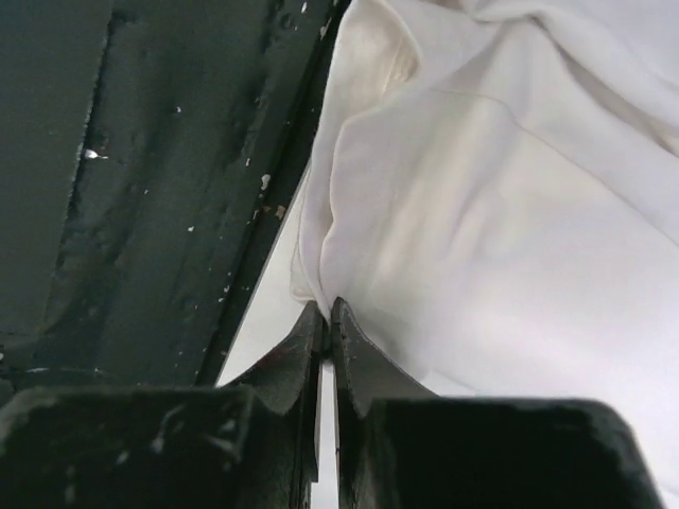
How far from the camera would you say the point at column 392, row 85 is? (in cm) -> approx. 14.2 centimetres
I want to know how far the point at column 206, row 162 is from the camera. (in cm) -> approx. 14.6 centimetres
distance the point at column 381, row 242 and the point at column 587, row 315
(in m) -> approx. 0.103 metres
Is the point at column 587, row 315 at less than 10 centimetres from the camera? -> no
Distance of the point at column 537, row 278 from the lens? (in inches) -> approx. 6.9 inches
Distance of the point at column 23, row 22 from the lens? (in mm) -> approx. 124 millimetres
